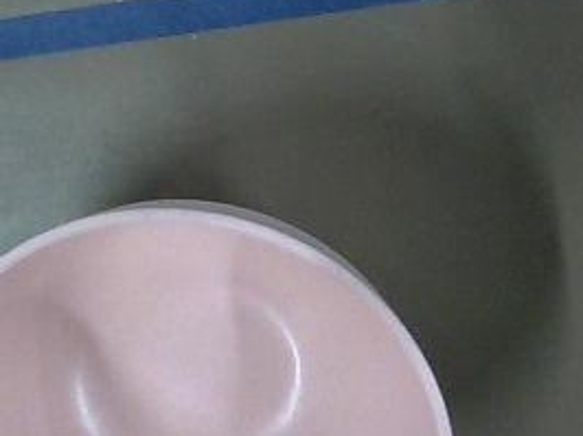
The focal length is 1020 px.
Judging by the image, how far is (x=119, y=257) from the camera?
0.832 ft

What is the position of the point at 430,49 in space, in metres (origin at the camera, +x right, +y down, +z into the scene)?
(0.033, -0.040, 0.241)

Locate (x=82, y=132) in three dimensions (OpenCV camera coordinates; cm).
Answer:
(-5.2, -2.1, 25.2)

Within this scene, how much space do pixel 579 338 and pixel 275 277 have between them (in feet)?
0.259

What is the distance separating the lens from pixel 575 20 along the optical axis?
238mm

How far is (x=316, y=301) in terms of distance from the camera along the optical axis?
0.809ft

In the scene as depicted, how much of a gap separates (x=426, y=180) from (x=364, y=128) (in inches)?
0.79

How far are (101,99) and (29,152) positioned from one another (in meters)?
0.024

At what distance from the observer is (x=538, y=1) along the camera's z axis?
23.7cm

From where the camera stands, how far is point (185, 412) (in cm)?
26.9

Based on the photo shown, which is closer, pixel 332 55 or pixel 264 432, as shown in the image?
pixel 332 55

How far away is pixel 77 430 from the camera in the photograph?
0.869ft

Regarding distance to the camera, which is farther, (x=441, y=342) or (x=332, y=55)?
(x=441, y=342)

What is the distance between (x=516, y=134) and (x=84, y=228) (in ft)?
0.352

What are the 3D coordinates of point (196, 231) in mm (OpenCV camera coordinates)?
(-23, 3, 249)

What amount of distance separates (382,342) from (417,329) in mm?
41

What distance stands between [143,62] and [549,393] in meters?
0.133

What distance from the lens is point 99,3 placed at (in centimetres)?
24.2

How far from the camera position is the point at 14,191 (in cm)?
25.8

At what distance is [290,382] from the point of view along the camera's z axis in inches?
10.33
